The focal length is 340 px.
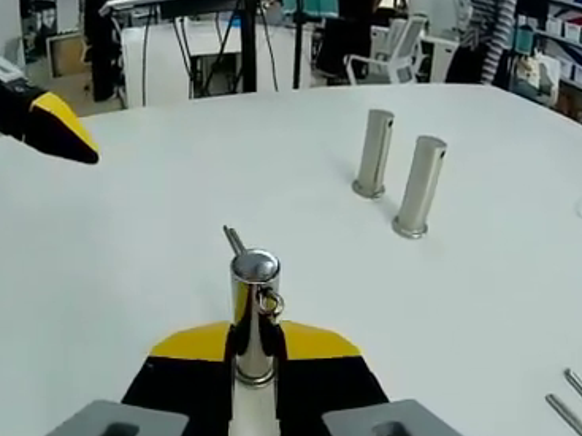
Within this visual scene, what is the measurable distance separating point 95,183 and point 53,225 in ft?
0.210

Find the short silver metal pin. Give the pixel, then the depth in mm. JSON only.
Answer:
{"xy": [252, 303], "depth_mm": 99}

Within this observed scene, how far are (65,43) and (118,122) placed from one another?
4.727 meters

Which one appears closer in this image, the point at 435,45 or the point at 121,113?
the point at 121,113

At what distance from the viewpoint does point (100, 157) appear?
28.7 cm

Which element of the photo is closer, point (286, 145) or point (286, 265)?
point (286, 265)

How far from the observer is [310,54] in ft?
6.369

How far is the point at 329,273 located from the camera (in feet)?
0.615

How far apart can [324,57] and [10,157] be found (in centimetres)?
210.0

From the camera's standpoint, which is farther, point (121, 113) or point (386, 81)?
point (386, 81)

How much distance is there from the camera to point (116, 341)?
0.134 m

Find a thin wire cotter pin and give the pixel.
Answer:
(233, 241)

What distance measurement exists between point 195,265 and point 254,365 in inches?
3.13

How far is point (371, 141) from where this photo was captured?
0.790 feet

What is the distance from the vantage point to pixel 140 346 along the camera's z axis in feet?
0.442

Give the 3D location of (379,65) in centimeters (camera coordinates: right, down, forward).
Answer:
(59.2, -93.5, 192.4)

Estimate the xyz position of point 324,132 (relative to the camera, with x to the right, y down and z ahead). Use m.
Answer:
(0.039, -0.096, 0.371)

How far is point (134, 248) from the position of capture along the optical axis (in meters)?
0.188

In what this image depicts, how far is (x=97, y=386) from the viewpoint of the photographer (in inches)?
4.44
